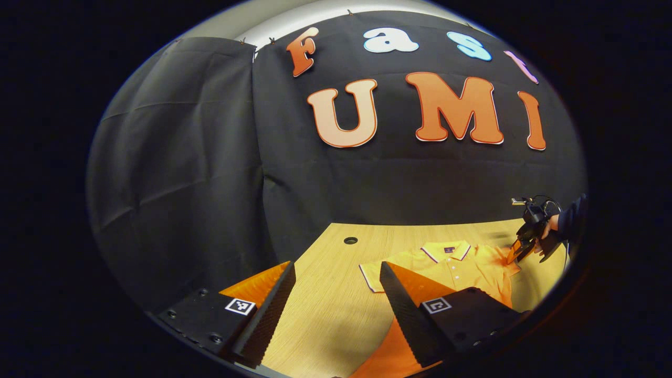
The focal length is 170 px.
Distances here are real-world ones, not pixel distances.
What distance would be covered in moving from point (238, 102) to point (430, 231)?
1091mm

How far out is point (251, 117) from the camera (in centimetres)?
65.8

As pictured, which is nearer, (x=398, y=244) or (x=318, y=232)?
(x=398, y=244)

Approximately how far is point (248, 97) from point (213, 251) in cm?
81.6

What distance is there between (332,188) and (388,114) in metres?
0.435

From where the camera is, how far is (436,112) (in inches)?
18.14

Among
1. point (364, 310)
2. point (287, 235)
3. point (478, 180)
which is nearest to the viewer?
point (364, 310)

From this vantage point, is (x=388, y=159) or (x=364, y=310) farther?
(x=388, y=159)

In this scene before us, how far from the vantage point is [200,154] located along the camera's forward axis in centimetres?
47.7

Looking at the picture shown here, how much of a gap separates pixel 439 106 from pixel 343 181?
53.5cm

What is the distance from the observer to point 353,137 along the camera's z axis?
63.7 centimetres

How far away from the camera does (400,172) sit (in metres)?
0.615

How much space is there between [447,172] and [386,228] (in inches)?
14.76

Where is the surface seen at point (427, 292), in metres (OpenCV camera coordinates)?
(0.062, 0.077, 0.082)

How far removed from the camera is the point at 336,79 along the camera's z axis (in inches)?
22.01

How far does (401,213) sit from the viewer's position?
68.1 centimetres

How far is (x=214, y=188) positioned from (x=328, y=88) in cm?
65.9

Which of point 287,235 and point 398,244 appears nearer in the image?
point 398,244

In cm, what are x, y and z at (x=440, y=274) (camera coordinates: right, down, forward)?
(29.3, 26.5, 35.3)

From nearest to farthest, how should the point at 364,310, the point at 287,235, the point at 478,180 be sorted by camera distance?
1. the point at 364,310
2. the point at 478,180
3. the point at 287,235

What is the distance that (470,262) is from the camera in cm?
34.8

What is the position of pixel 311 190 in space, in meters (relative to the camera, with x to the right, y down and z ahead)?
(-0.118, -0.011, 0.780)

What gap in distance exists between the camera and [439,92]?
0.416 meters
